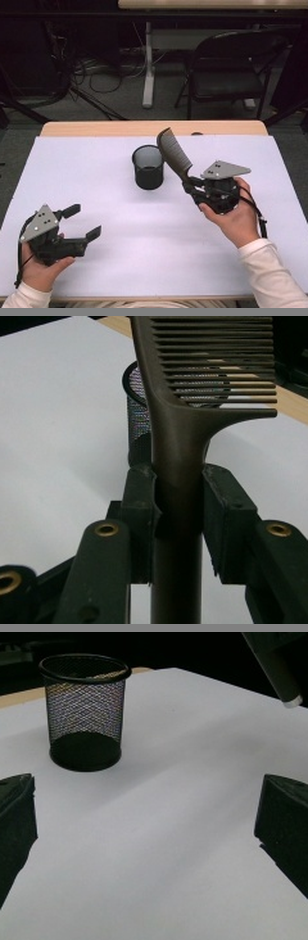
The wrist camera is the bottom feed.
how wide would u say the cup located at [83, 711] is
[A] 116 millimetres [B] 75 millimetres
B
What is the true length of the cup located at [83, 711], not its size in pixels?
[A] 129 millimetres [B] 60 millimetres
A
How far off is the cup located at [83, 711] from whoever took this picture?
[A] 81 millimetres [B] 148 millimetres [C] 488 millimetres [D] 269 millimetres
D
